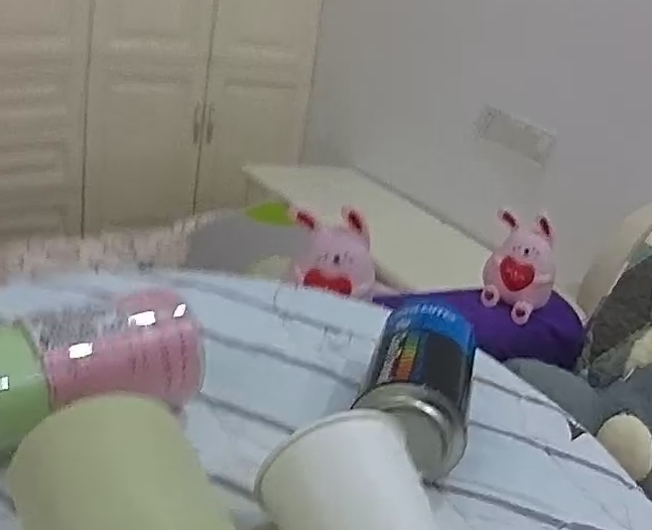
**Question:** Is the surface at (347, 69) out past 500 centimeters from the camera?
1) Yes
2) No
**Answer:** 2

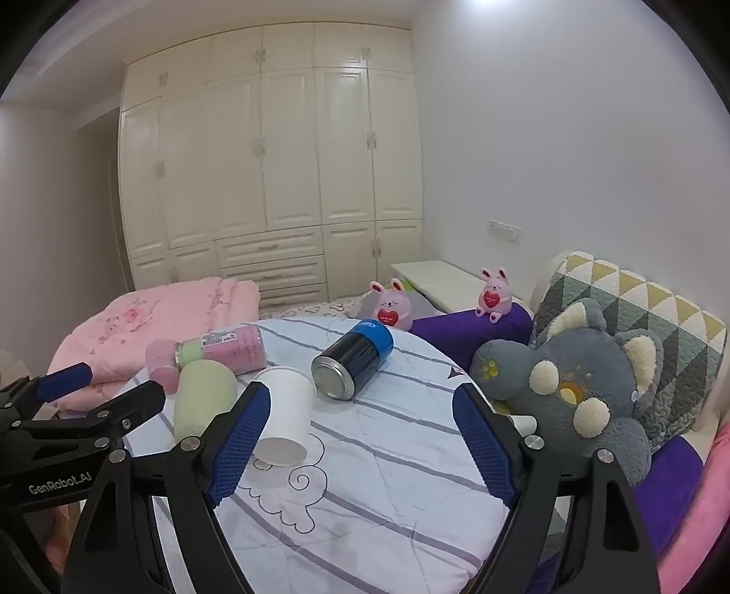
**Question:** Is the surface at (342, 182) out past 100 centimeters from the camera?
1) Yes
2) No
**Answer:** 1

